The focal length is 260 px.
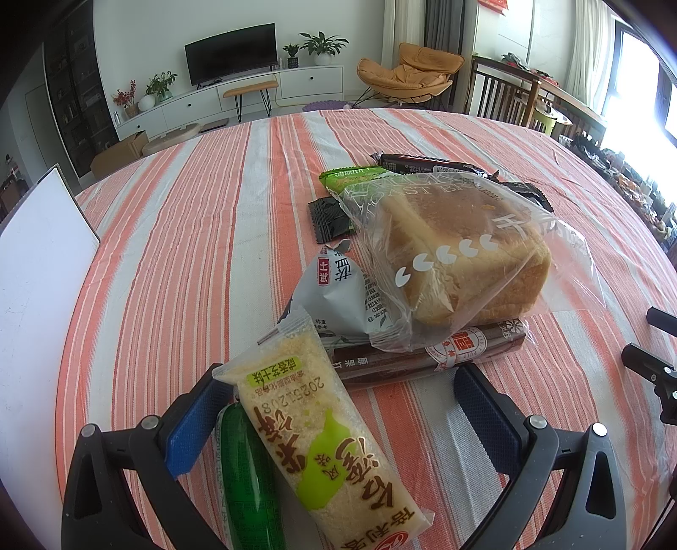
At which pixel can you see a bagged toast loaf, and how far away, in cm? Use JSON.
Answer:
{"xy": [461, 257], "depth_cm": 8.9}

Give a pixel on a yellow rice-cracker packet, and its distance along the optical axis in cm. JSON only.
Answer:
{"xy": [321, 427], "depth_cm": 7.3}

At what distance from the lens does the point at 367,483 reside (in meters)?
0.062

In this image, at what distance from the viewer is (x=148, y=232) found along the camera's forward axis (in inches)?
7.05

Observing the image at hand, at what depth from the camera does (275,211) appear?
183mm

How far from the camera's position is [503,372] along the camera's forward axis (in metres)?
0.110

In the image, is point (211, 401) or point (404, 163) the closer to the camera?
point (211, 401)

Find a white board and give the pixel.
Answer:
(38, 262)

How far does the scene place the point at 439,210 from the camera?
10.8 centimetres

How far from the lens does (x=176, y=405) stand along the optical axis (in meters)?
0.070

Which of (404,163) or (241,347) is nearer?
(241,347)

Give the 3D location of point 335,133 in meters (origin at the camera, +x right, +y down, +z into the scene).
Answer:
(-0.007, -0.193, 0.276)

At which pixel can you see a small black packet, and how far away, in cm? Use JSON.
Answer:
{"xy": [332, 217], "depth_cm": 16.9}

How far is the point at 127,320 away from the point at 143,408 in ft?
0.208

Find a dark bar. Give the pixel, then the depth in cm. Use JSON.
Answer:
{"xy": [427, 162], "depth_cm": 18.9}

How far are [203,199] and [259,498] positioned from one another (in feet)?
0.737

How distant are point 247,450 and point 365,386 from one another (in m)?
0.054

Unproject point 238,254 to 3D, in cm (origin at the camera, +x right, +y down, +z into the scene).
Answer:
(-6.6, -2.4, 15.9)

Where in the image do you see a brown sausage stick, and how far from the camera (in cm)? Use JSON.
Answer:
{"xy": [427, 355], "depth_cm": 10.0}

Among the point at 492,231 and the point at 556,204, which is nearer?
the point at 492,231

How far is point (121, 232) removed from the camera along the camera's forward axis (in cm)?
18.4

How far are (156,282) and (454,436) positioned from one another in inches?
7.74

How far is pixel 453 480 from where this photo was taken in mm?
82
